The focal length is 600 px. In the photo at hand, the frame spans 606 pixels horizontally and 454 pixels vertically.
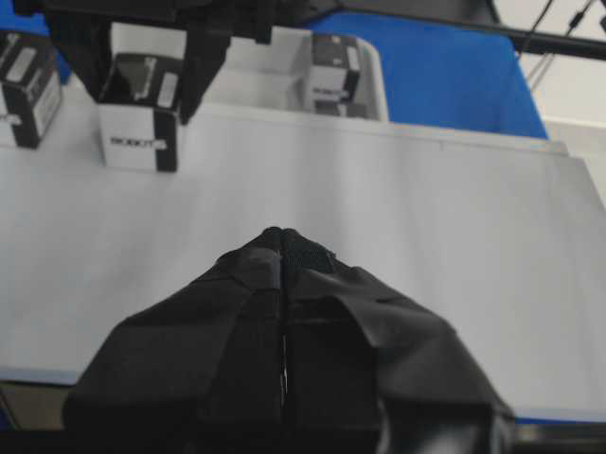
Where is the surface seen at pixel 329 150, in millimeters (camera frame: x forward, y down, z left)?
(468, -56, -29)

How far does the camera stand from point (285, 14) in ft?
2.285

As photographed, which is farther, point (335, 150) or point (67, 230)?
point (335, 150)

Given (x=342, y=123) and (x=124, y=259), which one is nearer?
(x=124, y=259)

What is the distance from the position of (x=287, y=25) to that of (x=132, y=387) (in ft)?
2.166

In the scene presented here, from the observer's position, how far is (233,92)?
626 millimetres

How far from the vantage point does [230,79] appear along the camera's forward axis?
0.639 meters

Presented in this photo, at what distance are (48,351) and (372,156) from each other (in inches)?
10.68

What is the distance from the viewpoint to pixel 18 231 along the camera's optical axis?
0.376 metres

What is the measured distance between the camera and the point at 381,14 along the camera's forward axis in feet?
2.485

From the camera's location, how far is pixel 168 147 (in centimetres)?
41.0

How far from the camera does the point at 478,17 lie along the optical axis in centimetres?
80.0

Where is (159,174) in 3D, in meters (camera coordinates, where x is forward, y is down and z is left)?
(0.426, -0.034, 0.094)

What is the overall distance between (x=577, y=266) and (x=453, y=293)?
0.333 ft

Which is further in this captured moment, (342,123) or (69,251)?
(342,123)

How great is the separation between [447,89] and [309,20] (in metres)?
0.180

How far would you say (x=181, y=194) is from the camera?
1.365 ft

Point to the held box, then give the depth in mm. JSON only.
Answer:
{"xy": [140, 113], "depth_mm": 386}
